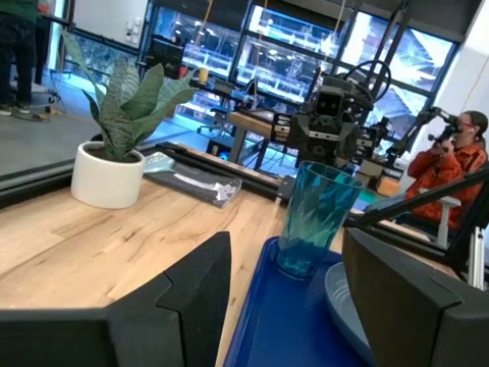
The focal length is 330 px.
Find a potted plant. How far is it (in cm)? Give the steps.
Pixel: (128, 110)
Opposite edges: (81, 201), (128, 63)
Size in pixels = √((128 - 81)² + (201 - 63)²) = 146 px
Real size ≈ 22.0 cm
Depth = focal length · real size / size in pixels = 330 · 22.0 / 146 = 49.7 cm
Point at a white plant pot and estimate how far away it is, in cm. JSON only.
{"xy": [106, 181], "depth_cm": 48.1}
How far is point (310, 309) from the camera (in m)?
0.418
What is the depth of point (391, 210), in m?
0.735
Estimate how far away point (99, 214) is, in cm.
47.2
